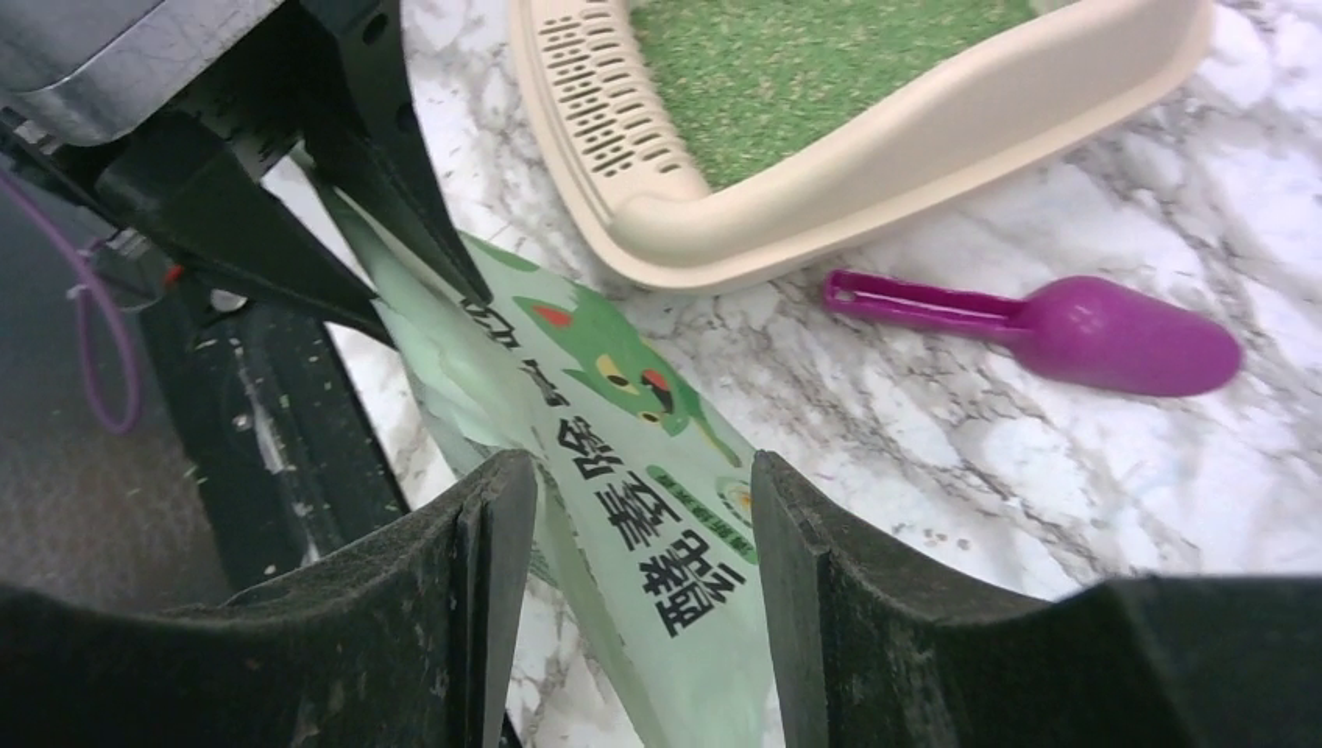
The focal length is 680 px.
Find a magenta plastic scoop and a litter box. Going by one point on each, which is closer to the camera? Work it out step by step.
Magenta plastic scoop: at (1090, 334), depth ~ 35.9 cm
Litter box: at (1043, 84), depth ~ 31.2 cm
Compare the depths: 31.2 < 35.9
Closer to the camera: litter box
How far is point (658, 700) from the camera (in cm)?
19.5
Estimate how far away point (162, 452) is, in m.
0.479
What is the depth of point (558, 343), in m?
0.297
